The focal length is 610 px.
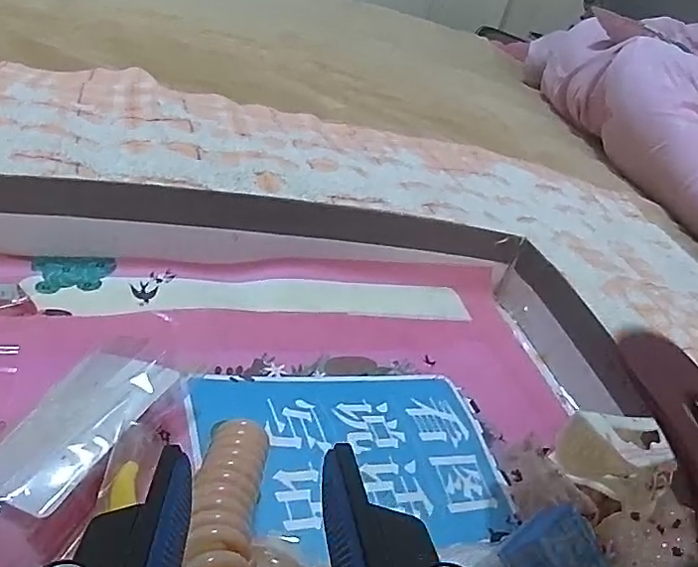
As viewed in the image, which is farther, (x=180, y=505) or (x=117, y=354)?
(x=117, y=354)

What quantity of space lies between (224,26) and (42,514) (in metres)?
0.747

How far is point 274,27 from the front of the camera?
843 mm

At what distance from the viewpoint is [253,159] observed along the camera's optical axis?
0.379 metres

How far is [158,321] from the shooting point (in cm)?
23.7

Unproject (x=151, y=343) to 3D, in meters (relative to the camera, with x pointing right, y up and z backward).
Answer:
(-0.075, -0.023, -0.225)

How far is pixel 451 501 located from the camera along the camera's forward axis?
8.42 inches

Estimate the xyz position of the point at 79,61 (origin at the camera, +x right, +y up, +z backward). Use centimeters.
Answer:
(-22.1, 19.3, -45.9)

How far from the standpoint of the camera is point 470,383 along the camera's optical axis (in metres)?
0.277

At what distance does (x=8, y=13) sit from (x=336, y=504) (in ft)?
2.191

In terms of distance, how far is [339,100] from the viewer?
0.603 metres

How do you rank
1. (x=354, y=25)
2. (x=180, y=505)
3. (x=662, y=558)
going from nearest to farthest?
(x=180, y=505) → (x=662, y=558) → (x=354, y=25)

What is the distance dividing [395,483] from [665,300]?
1.185 feet

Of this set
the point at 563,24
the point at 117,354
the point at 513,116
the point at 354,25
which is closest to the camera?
the point at 117,354

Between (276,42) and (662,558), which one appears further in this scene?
(276,42)

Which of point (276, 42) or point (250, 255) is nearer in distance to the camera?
point (250, 255)

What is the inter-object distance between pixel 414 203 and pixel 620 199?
16.84 inches

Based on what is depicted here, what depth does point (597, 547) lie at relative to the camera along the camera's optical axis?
0.170 m

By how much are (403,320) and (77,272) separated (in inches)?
6.07

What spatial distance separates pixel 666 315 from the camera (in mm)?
437

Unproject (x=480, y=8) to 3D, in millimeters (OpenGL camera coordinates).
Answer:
(661, 1309, -2686)

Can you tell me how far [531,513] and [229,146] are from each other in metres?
0.286

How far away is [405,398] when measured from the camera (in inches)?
9.82
